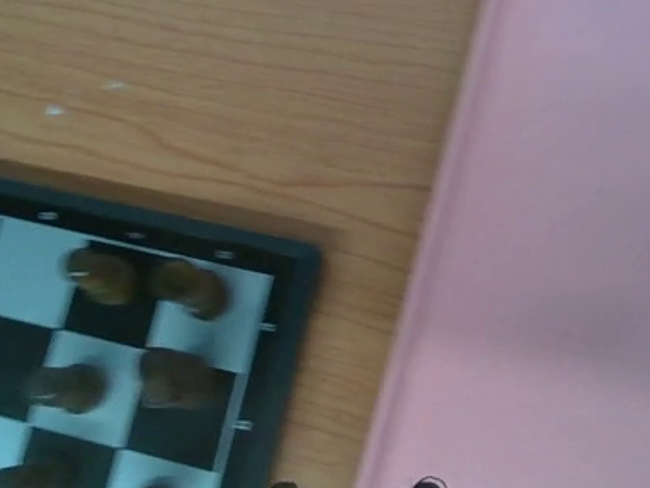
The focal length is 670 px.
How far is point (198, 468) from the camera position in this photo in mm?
205

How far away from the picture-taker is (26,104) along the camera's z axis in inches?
10.23

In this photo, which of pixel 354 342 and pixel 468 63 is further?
pixel 468 63

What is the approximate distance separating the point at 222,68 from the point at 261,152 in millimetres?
37

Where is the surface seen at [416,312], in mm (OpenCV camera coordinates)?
(30, 23, 219)

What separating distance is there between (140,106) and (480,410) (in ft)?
0.541

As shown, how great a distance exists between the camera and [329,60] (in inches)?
9.91

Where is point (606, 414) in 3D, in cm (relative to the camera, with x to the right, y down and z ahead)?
(9.1, 5.5, 20.9)

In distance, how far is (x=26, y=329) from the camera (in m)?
0.221

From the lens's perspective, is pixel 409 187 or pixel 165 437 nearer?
pixel 165 437

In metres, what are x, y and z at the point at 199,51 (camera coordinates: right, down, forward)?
(-0.047, -0.072, 0.258)

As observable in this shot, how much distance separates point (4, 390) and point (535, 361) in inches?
6.84

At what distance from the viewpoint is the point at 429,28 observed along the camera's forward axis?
25.1cm

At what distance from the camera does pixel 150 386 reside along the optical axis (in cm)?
19.6

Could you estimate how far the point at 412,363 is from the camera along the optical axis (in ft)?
0.716

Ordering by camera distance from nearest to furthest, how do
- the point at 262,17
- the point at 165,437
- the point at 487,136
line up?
the point at 165,437, the point at 487,136, the point at 262,17

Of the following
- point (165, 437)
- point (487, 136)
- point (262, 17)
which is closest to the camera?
point (165, 437)

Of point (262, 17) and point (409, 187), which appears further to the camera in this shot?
point (262, 17)

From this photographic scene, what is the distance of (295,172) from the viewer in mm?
242

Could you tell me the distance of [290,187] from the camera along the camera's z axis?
0.241 m

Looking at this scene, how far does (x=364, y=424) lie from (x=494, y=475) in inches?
1.77

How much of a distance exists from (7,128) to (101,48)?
4.6 centimetres

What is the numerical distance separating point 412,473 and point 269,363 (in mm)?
59
